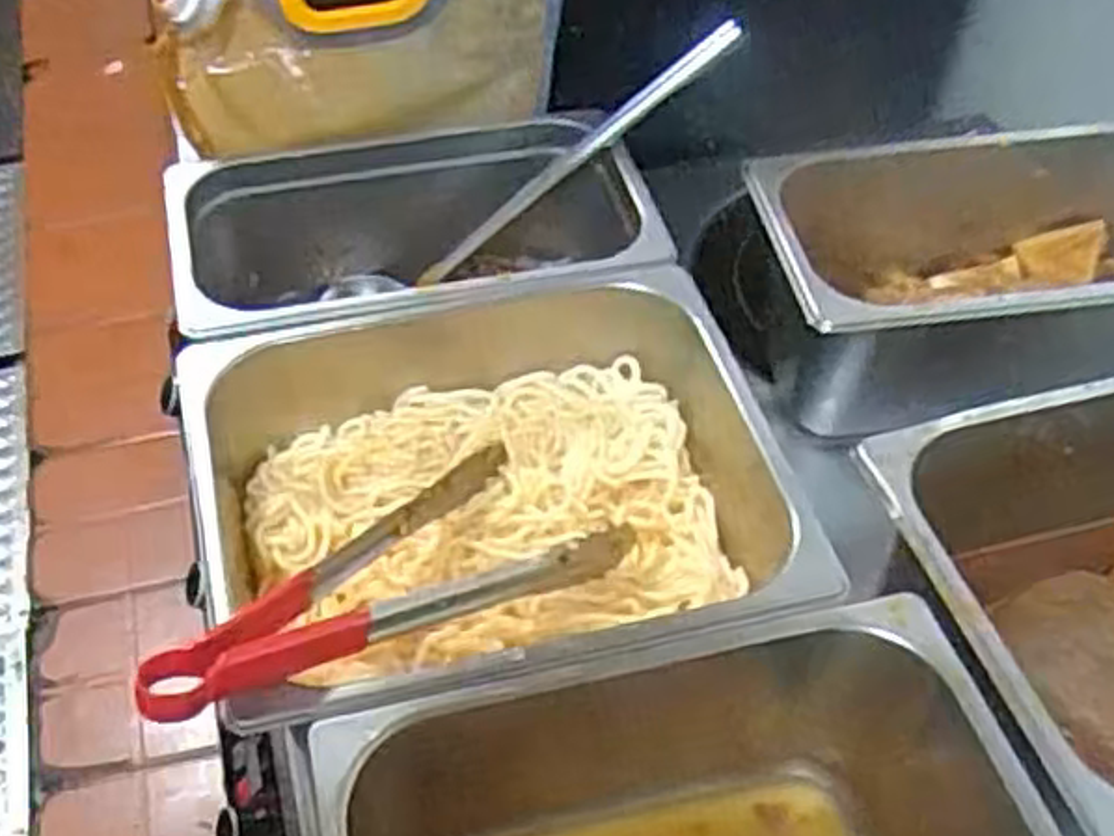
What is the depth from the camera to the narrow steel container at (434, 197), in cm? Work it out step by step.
Edges: (168, 255), (652, 197)
Physical span across the line of sight ≈ 34.1 cm
Span in the image = √((652 − 168)² + (255 − 197)²) = 487 px
Focal length ≈ 1180 px
Distance = focal length × physical span / span in the image = 1180 × 34.1 / 487 = 82.6 cm
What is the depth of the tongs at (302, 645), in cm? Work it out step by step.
Edges: (133, 702), (631, 531)
Physical span across the line of sight ≈ 28.0 cm
Span in the image = √((631 − 133)² + (702 − 531)²) = 527 px
Distance = focal length × physical span / span in the image = 1180 × 28.0 / 527 = 62.7 cm
